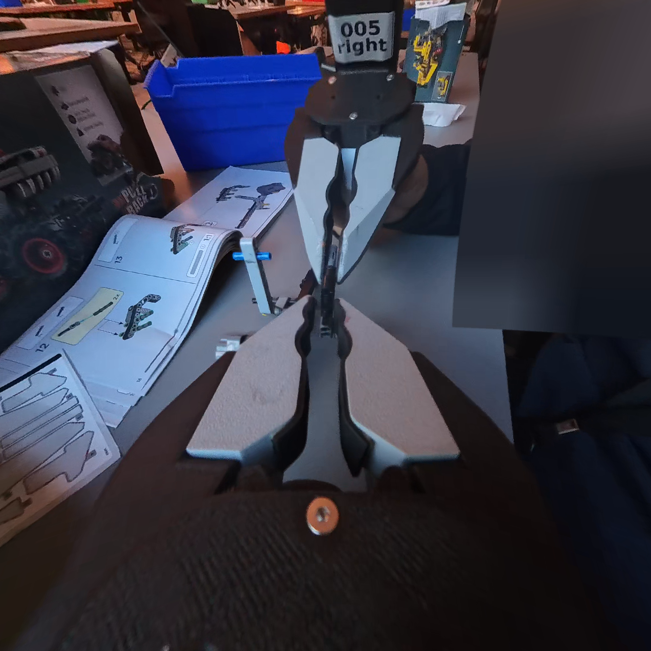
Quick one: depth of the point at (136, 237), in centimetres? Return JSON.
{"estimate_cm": 25.9}
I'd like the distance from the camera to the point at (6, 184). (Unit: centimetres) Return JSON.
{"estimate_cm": 19.3}
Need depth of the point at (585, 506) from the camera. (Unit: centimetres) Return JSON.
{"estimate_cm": 19.3}
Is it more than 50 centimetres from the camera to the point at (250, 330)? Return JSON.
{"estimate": false}
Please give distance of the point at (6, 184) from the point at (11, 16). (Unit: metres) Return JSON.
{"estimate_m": 4.814}
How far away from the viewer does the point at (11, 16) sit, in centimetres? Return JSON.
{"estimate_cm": 269.1}
